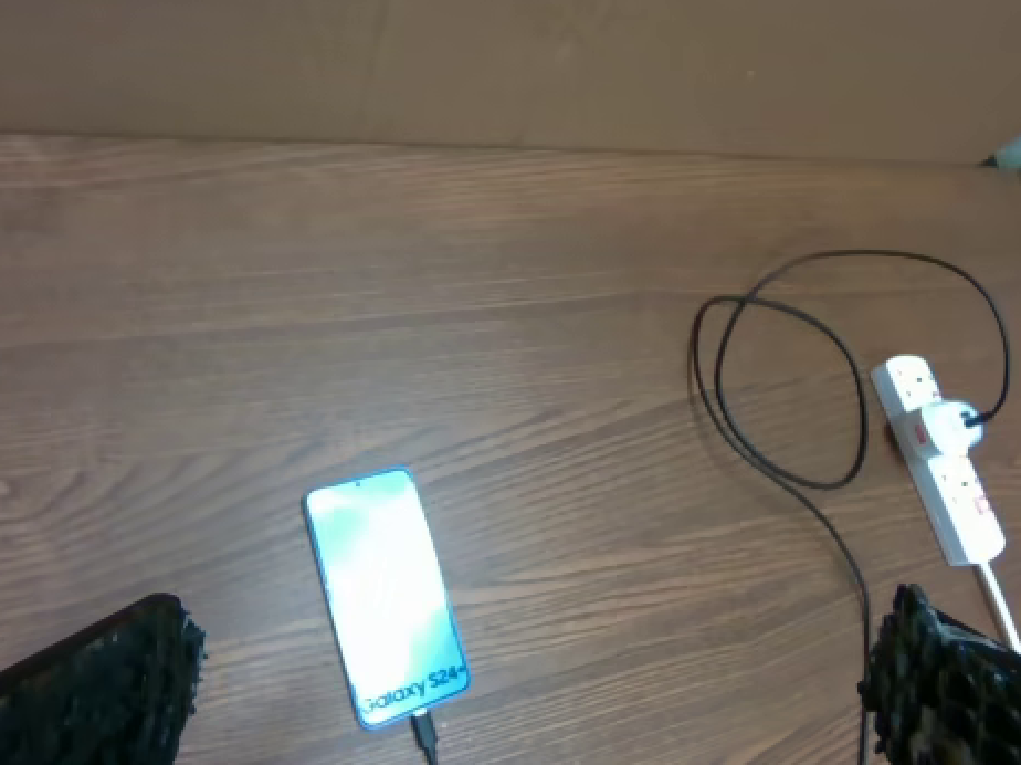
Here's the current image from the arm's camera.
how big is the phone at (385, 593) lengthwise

155 millimetres

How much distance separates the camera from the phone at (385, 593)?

480 millimetres

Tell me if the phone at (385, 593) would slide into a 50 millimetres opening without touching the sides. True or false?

false

